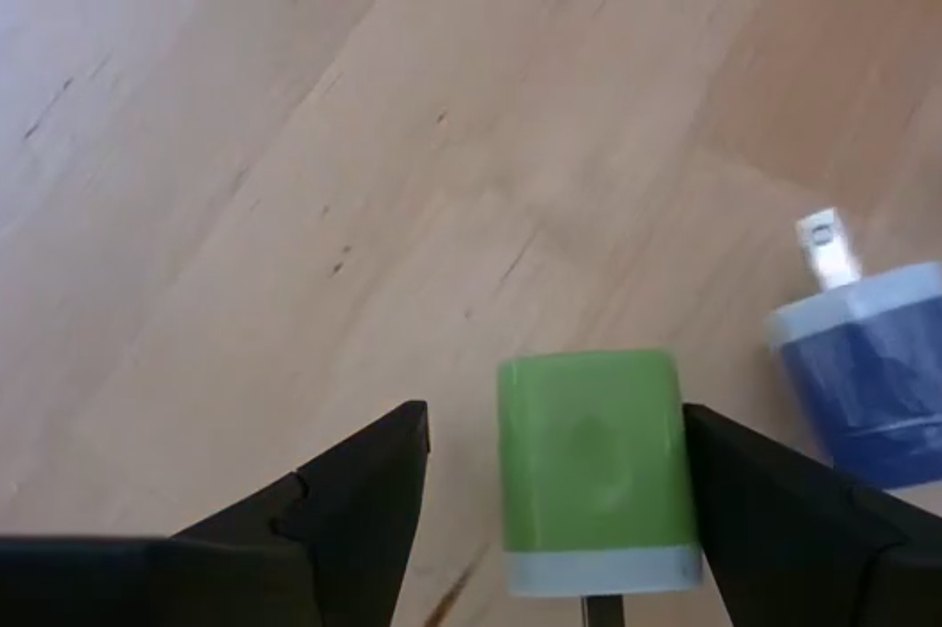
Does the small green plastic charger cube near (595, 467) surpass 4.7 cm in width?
nope
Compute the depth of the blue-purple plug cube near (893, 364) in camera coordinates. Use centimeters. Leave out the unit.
9.7
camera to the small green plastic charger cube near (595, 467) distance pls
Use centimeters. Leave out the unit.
9.0
